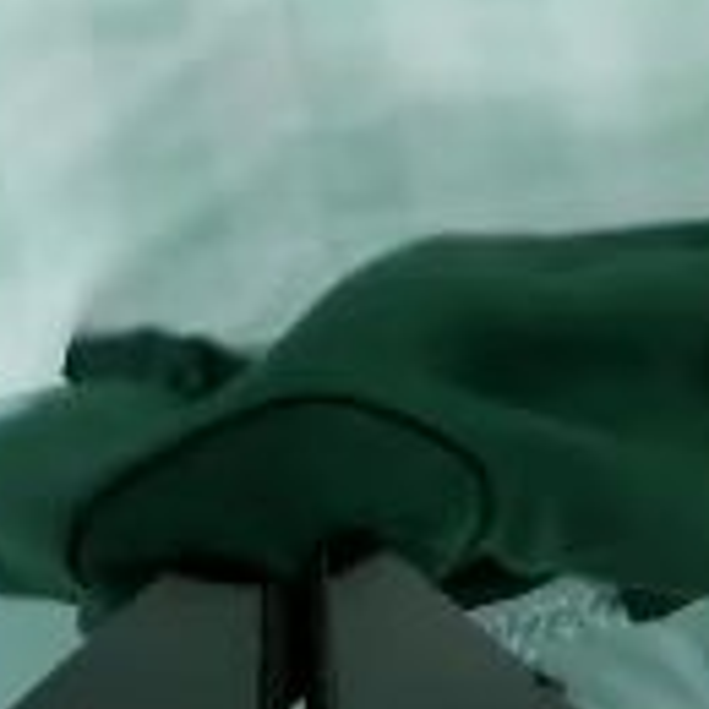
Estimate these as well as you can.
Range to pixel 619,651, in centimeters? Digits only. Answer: 55.9
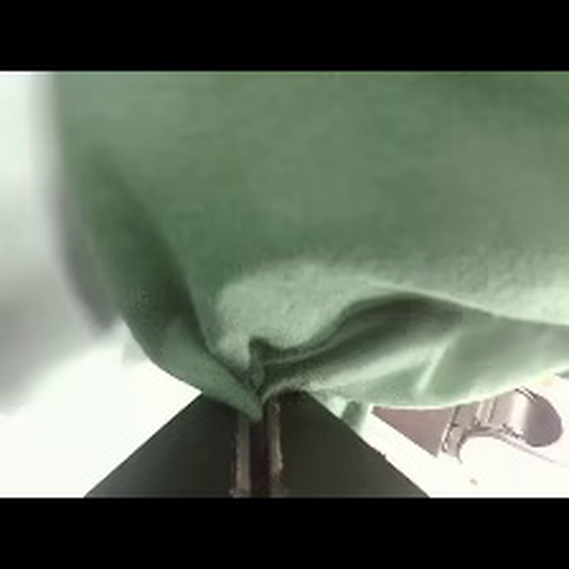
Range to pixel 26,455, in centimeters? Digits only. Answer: 14.8
